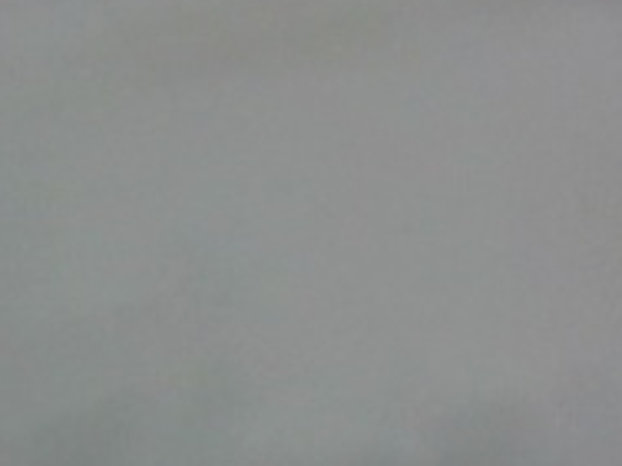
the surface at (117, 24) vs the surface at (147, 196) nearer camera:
surface at (147, 196)
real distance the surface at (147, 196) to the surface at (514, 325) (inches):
5.1
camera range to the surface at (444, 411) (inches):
8.0
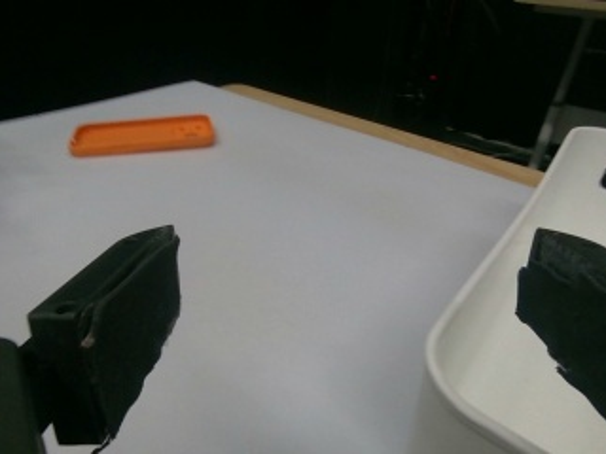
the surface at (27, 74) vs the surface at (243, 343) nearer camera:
surface at (243, 343)
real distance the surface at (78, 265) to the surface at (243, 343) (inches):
5.5
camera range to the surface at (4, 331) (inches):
9.4
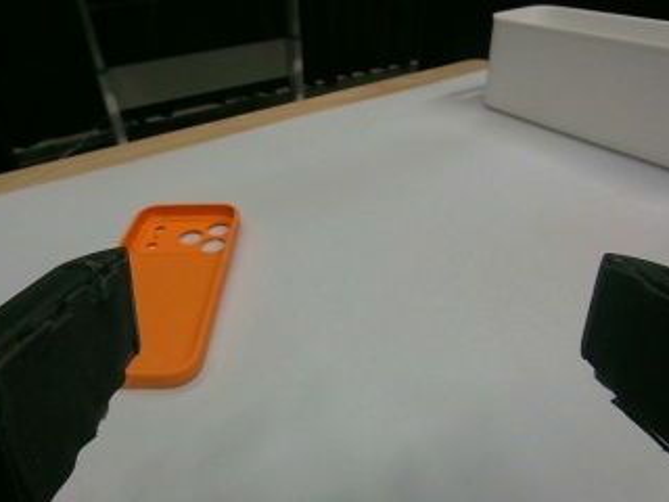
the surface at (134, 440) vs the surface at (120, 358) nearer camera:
surface at (120, 358)
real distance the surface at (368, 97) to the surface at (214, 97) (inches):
67.1
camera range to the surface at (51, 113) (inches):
66.3
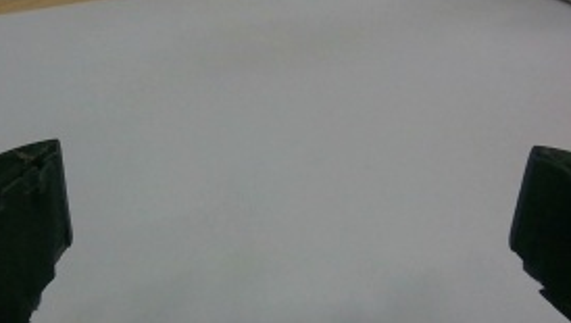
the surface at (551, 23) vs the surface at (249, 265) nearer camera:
surface at (249, 265)
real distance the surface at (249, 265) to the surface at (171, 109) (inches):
4.9
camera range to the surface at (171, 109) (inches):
11.0
